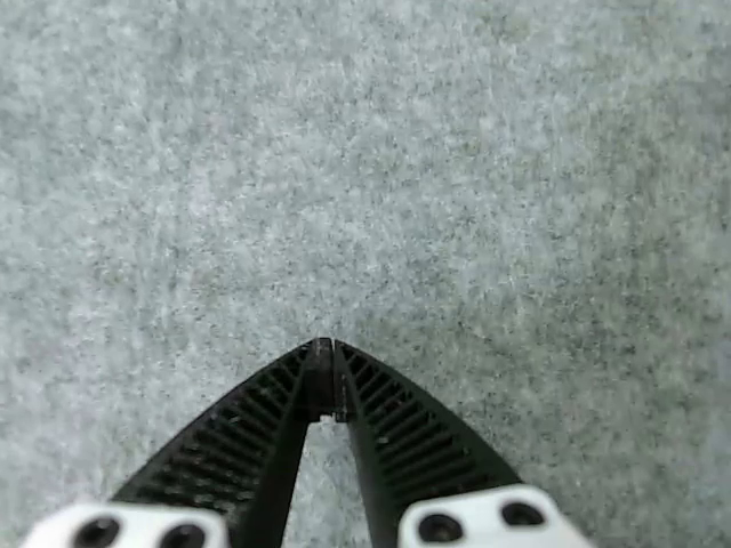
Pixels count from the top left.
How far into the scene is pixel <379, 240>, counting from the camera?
138 mm.

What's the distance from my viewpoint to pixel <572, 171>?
132 mm.

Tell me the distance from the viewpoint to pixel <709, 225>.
126 mm.

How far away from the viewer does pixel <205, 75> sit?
148 mm.

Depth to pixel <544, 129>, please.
134 mm.

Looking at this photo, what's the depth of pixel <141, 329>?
146 mm.

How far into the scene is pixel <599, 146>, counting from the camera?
132 mm.

